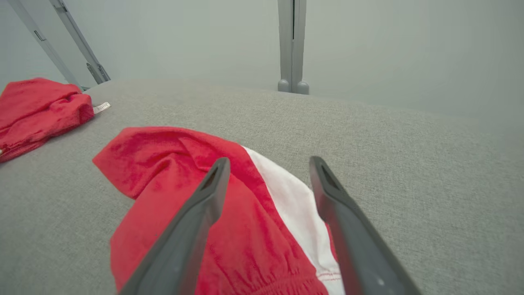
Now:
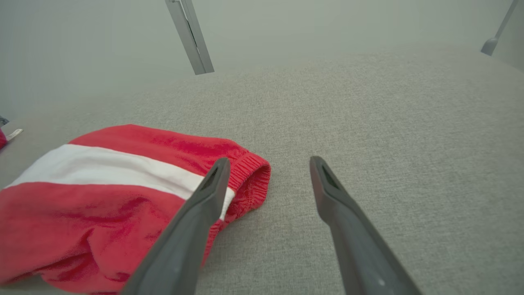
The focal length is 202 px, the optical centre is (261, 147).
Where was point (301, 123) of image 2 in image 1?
[442, 260]
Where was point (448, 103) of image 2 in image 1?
out of view
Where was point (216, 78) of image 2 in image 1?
[317, 114]
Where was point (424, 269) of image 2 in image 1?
out of view
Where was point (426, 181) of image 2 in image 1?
out of view
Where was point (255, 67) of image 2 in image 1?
[369, 114]
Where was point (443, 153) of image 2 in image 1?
out of view
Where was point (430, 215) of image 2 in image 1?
out of view
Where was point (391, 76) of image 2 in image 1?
out of view
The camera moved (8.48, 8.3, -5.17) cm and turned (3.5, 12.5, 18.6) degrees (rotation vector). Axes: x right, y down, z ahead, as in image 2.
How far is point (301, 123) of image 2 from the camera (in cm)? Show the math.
Same point in image 1: (442, 260)
Lens distortion: too large to triangulate
Estimated depth: about 23.2 cm
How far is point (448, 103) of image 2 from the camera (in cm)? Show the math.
Same point in image 1: out of view, so can't triangulate
Estimated depth: about 22.4 cm
